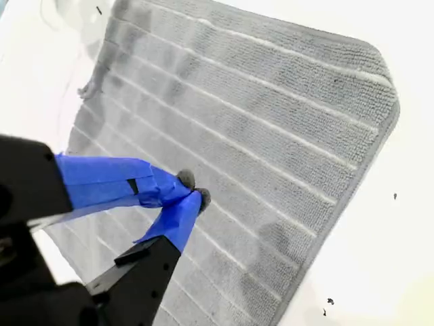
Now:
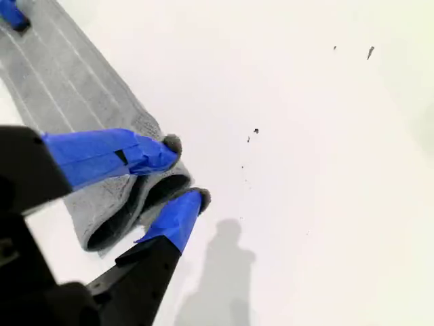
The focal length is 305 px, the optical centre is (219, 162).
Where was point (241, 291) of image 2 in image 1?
out of view
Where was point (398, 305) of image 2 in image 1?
out of view
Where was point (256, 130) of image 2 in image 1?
[330, 300]
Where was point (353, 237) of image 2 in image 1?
out of view
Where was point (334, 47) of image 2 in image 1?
[394, 198]
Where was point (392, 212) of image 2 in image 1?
out of view
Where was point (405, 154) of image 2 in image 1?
out of view
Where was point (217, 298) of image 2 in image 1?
out of view
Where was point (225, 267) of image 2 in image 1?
out of view
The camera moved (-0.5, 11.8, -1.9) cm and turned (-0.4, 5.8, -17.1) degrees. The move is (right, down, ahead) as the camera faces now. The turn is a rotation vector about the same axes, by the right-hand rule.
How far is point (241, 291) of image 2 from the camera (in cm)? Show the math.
Same point in image 1: out of view, so can't triangulate
Estimated depth ≈ 19.4 cm
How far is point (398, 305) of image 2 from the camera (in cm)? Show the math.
Same point in image 1: out of view, so can't triangulate
Estimated depth ≈ 15.9 cm
